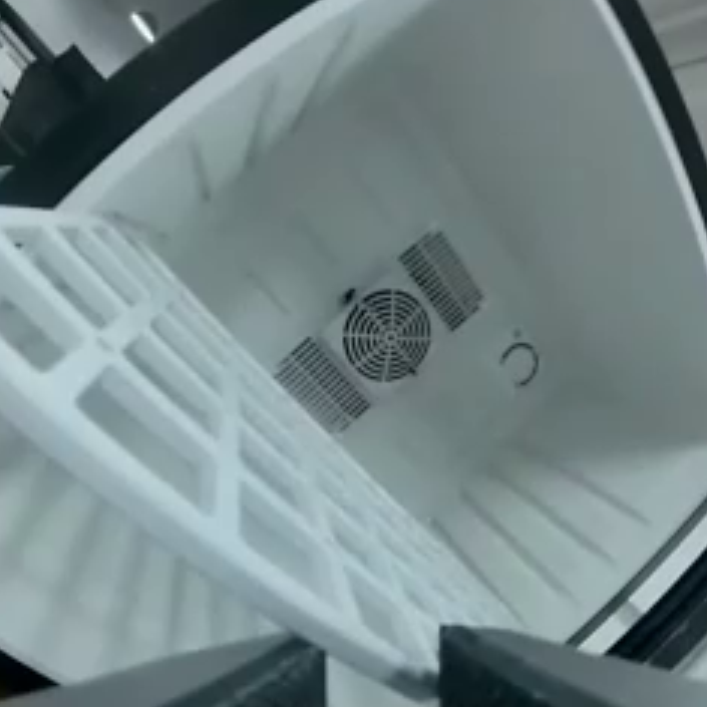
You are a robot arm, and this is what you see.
Input: Can I get the width of the fan grille located at <386, 326>?
Output: 7.5 cm
Input: How far from the camera would you say the fan grille located at <386, 326> is?
Output: 38.3 cm
